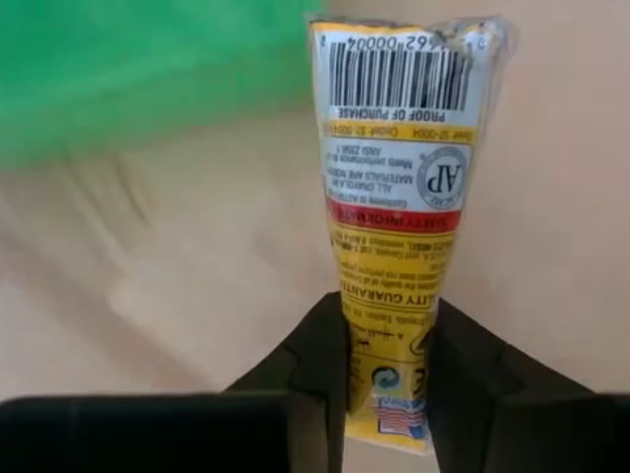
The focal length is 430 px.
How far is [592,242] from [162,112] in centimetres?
14.7

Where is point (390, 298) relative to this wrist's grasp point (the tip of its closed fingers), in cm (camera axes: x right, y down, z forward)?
(-0.3, -0.8, -2.6)

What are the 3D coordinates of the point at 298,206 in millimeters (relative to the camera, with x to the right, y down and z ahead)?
(-5, -10, 141)

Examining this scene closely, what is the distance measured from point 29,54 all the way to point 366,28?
0.510 feet

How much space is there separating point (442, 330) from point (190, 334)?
3.83 inches

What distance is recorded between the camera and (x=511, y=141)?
126mm

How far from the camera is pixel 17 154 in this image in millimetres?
167

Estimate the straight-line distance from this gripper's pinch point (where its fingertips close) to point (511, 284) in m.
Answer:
0.045

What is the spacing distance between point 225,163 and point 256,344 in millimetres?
62

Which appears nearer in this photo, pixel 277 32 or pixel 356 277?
pixel 356 277

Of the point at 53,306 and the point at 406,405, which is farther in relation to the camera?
the point at 53,306

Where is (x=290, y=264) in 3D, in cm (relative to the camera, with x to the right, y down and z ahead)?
(-0.8, 0.9, 14.1)

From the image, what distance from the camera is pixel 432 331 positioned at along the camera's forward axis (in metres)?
0.081

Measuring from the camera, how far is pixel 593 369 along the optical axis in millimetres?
118

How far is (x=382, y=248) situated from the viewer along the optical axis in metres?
0.079

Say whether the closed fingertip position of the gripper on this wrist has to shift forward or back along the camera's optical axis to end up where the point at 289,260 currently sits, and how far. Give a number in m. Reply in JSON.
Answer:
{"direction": "forward", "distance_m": 0.033}

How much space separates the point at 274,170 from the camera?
0.471 feet

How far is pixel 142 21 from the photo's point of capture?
157 mm

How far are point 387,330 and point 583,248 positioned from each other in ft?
0.249

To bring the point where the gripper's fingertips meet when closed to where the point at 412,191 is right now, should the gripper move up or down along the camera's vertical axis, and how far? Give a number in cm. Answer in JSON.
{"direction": "up", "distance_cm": 2.8}

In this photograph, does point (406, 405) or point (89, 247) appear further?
point (89, 247)

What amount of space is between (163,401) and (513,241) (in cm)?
11.5

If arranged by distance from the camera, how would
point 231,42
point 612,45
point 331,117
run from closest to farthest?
point 331,117
point 612,45
point 231,42

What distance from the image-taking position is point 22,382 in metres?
0.164

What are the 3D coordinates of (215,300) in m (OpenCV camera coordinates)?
(-0.033, 0.022, 0.147)

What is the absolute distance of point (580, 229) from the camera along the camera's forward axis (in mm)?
121

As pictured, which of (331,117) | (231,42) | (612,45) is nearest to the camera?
(331,117)
